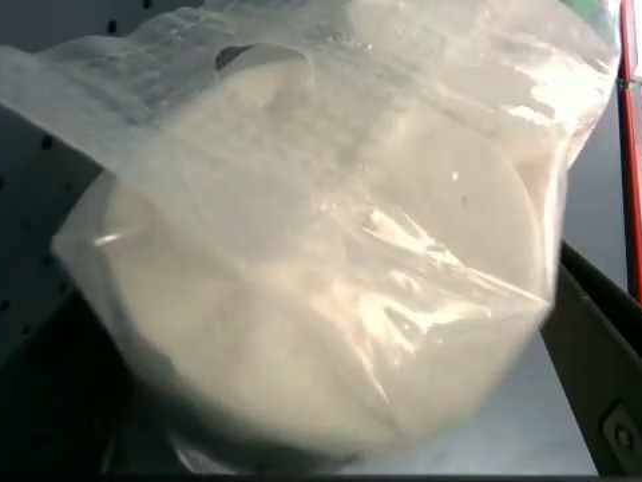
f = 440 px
depth of the surface at 474,423: 0.201 m.
depth to the surface at 68,161: 0.185 m.
the surface at 34,300 observed depth: 0.196 m.
the surface at 8,284 camera range: 0.179 m.
the surface at 486,462 z-depth: 0.192 m.
the surface at 574,457 vs the surface at 631,240 nearer: The surface at 574,457.
